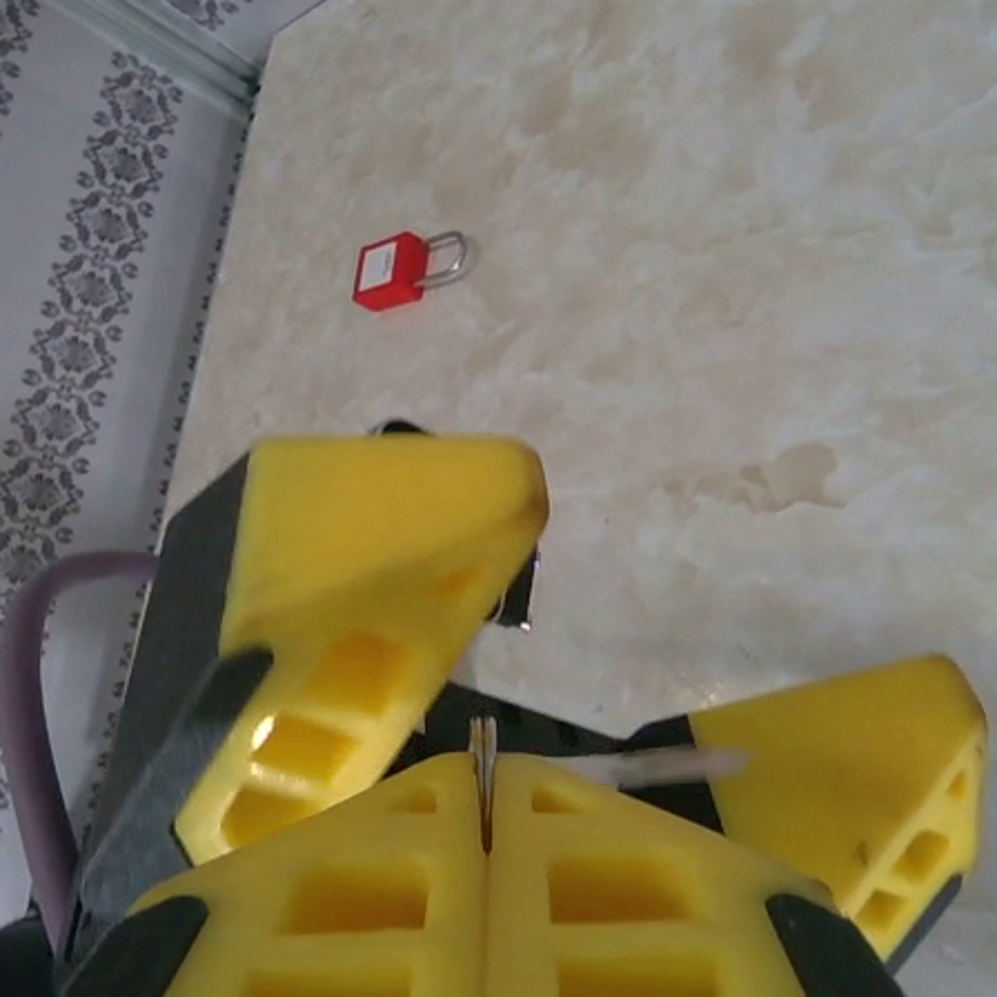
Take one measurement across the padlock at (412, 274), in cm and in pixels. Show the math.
Real size ≈ 4.1 cm
Opposite edges: (396, 234), (421, 296)
Apparent size = √((421 − 396)² + (296 − 234)²) = 67 px
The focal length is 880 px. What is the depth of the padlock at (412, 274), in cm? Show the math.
Distance = focal length × real size ÷ apparent size = 880 × 4.1 ÷ 67 = 53.9 cm
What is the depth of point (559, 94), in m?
0.499
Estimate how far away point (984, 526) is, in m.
0.295
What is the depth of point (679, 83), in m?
0.439
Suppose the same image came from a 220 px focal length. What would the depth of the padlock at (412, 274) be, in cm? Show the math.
Distance = focal length × real size ÷ apparent size = 220 × 4.1 ÷ 67 = 13.5 cm
